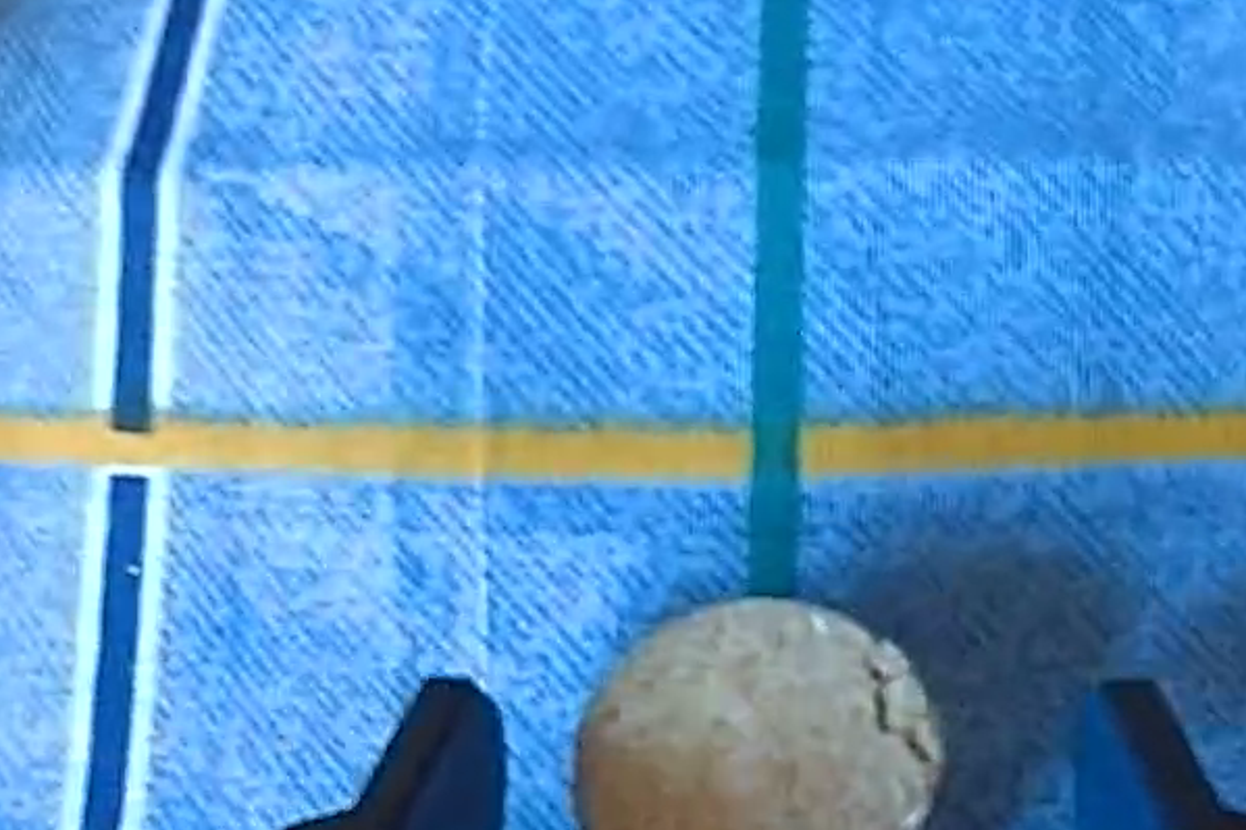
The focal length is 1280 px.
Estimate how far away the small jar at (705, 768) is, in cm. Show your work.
True size: about 3.2 cm
Endpoints: (576, 753), (939, 796)
Size in pixels = sqrt((939 - 576)^2 + (796 - 753)^2) = 366 px
Distance = focal length * true size / size in pixels = 1280 * 3.2 / 366 = 11.2 cm
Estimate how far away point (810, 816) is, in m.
0.104
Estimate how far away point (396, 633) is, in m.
0.138
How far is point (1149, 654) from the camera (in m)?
0.139
